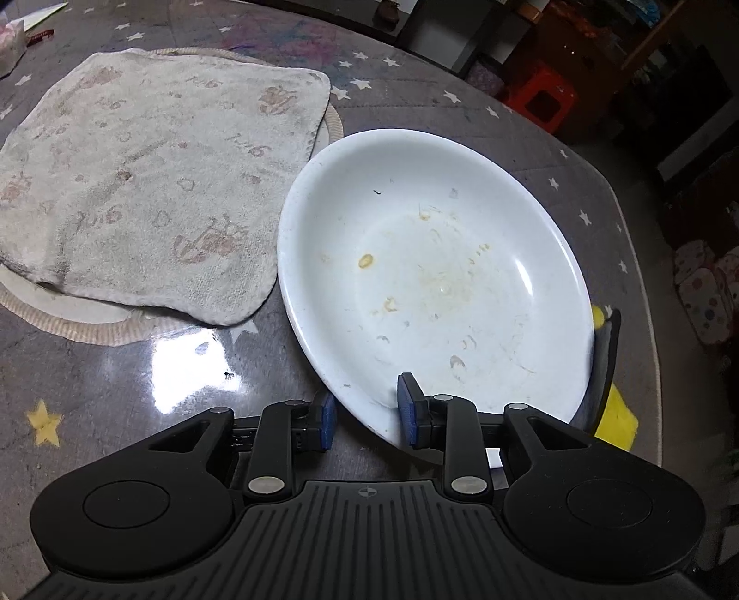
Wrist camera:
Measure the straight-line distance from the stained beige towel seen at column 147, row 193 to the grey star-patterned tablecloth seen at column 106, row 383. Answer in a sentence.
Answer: Going straight from the stained beige towel seen at column 147, row 193 to the grey star-patterned tablecloth seen at column 106, row 383 covers 123mm.
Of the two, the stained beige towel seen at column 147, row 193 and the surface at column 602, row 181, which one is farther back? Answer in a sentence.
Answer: Measured from the camera, the farther of the stained beige towel seen at column 147, row 193 and the surface at column 602, row 181 is the surface at column 602, row 181.
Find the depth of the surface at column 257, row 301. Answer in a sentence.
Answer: Looking through the camera, the surface at column 257, row 301 is about 179mm away.
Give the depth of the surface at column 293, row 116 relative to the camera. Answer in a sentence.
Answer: The surface at column 293, row 116 lies at roughly 253mm from the camera.
